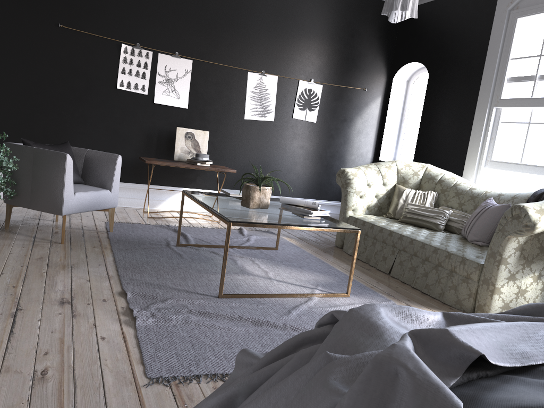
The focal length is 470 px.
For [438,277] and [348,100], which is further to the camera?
[348,100]

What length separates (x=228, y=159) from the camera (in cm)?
683

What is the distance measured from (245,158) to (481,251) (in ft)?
12.2

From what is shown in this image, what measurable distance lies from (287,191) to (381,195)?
194cm

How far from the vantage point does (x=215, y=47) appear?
645 centimetres

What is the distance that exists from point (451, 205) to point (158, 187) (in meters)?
3.80

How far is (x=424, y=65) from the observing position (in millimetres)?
6902

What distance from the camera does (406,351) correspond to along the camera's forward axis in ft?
3.04

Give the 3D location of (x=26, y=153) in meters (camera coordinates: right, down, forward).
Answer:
(-2.16, -0.53, 4.14)

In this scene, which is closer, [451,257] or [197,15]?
[451,257]

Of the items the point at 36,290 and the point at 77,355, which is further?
the point at 36,290

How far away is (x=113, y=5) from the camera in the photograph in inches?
231

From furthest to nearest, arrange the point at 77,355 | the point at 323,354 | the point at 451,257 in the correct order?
the point at 451,257 → the point at 77,355 → the point at 323,354

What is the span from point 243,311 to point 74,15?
4562 mm

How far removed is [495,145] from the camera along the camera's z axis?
5624 millimetres

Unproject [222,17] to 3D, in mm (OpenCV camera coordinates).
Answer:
(-676, -2668, 6407)

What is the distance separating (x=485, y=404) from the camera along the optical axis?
0.89 m

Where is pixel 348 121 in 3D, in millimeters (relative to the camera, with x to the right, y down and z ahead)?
(1212, -1463, 7486)

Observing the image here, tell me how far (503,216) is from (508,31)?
305cm

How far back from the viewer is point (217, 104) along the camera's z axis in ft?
21.7

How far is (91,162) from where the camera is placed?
473cm

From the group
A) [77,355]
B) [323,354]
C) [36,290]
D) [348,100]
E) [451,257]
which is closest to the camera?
[323,354]

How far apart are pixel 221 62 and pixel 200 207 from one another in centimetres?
205
